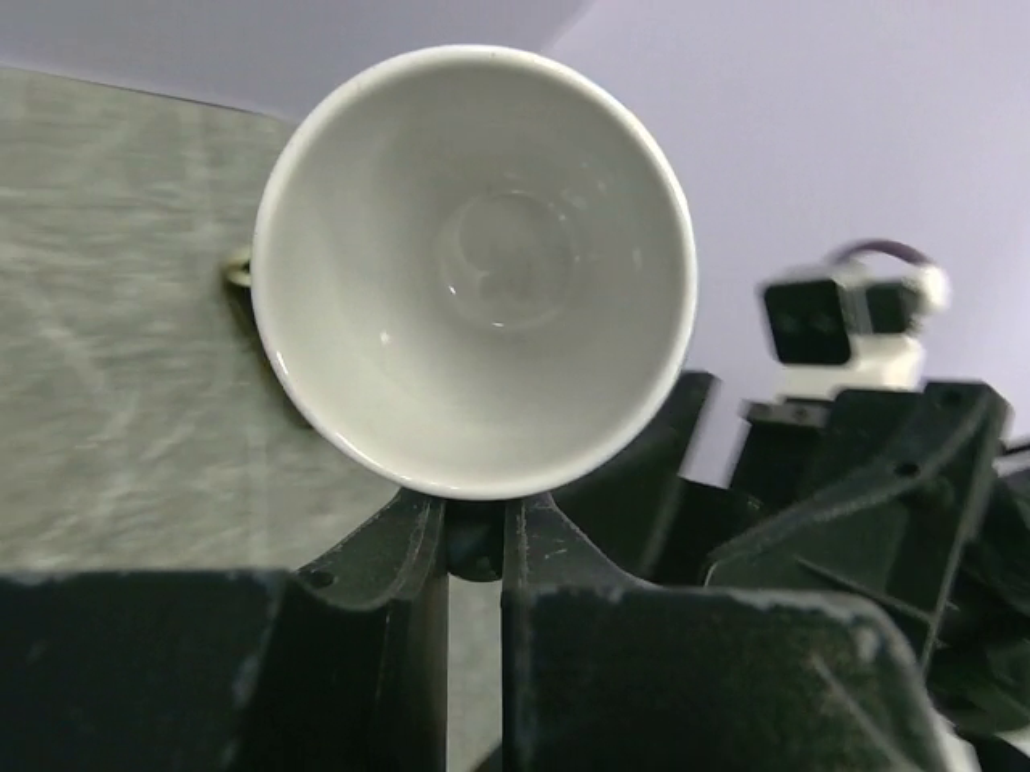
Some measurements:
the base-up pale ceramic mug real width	65mm.
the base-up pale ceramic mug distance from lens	126mm.
